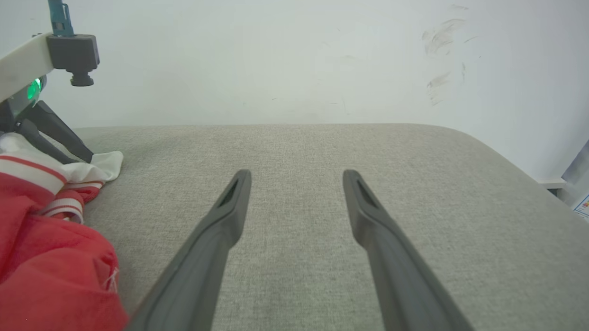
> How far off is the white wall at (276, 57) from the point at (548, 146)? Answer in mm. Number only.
805
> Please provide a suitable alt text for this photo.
Two dark gripper fingers extend over a mostly empty surface, while another robotic arm at the left reaches towards bunched fabric.
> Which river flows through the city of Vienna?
The Danube
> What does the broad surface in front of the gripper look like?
It is a flat, grey surface with a finely speckled, fabric-like texture.
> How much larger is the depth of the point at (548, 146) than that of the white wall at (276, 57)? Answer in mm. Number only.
142
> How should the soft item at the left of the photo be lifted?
It should be pinched gently by a fold or an edge and raised slowly, so that the fabric does not snag or slip.
